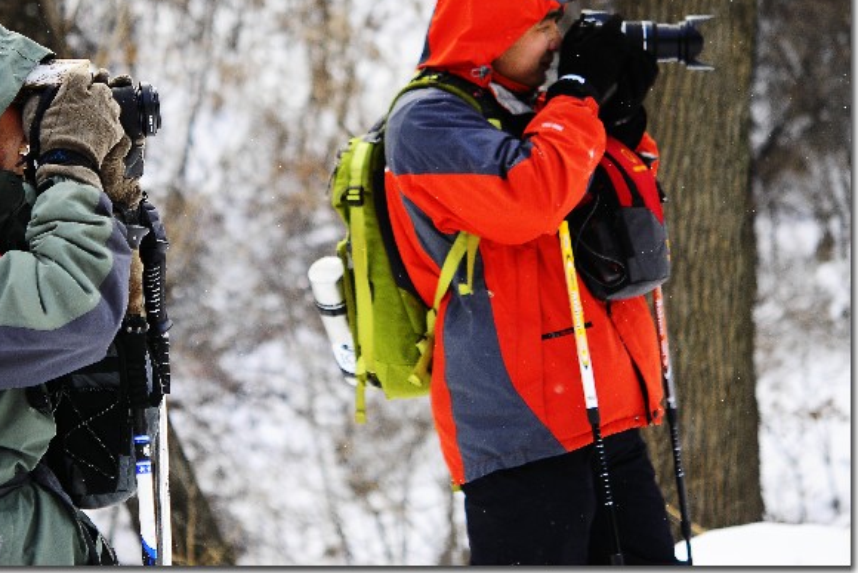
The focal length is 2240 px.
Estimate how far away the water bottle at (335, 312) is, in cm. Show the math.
Edges: (333, 255), (350, 385)
Actual size ≈ 34.9 cm
Apparent size = √((350 − 333)² + (385 − 255)²) = 131 px
Depth = focal length × actual size / apparent size = 2240 × 34.9 / 131 = 596.8 cm
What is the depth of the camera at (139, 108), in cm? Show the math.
Edges: (133, 84), (145, 138)
Actual size ≈ 11.3 cm
Apparent size = √((145 − 133)² + (138 − 84)²) = 55 px
Depth = focal length × actual size / apparent size = 2240 × 11.3 / 55 = 460.2 cm
